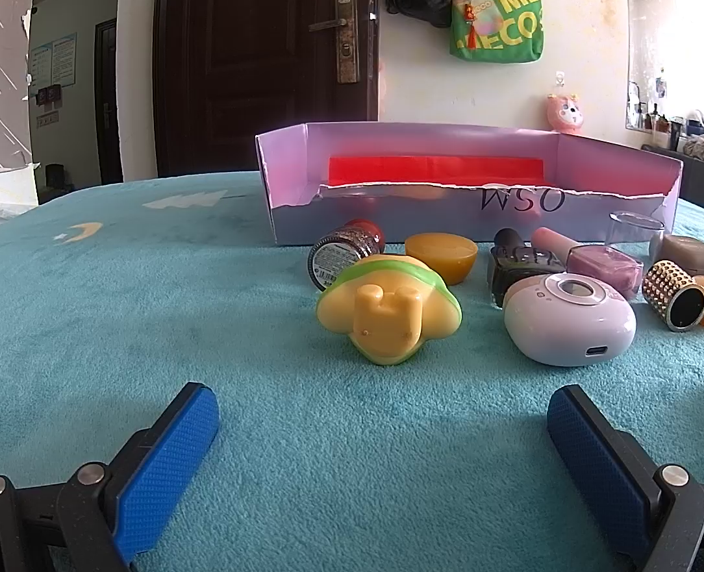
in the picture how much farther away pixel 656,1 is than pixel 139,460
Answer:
0.899 meters
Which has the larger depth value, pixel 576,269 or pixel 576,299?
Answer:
pixel 576,269
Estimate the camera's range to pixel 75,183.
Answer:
3.369 meters
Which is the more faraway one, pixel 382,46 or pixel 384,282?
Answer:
pixel 382,46
